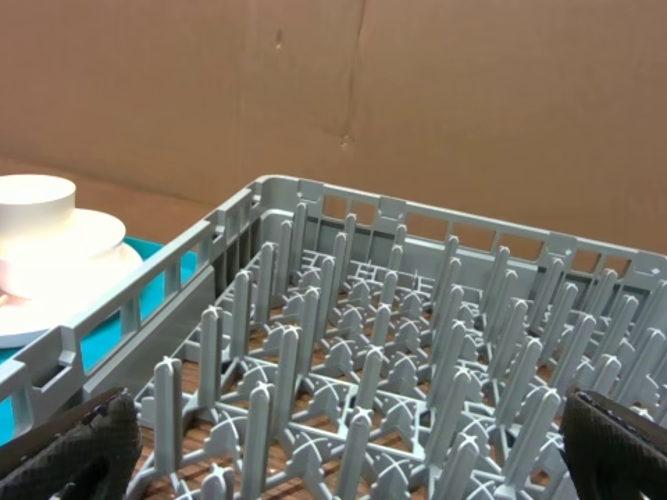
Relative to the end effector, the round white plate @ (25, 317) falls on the left.
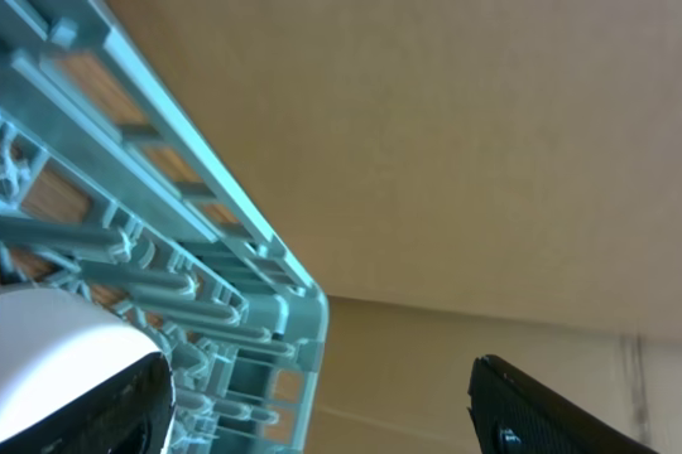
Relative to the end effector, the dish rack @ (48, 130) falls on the left.
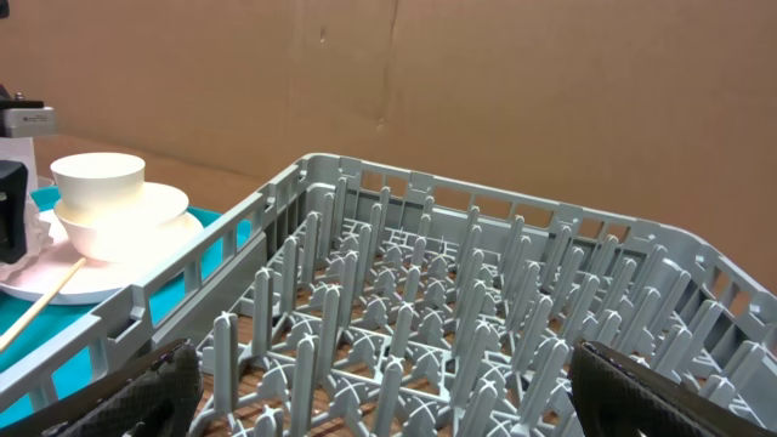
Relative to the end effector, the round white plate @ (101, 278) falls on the left.
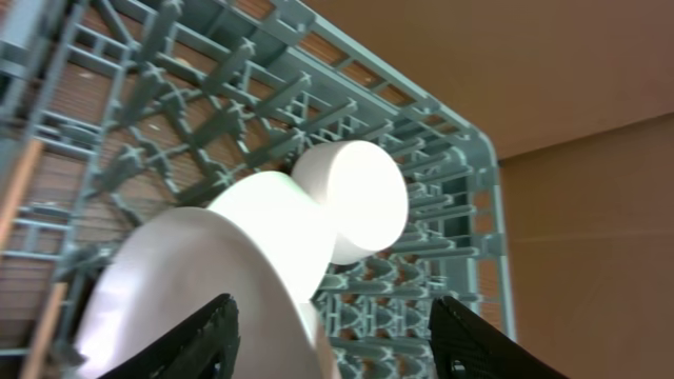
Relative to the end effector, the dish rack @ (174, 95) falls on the left.
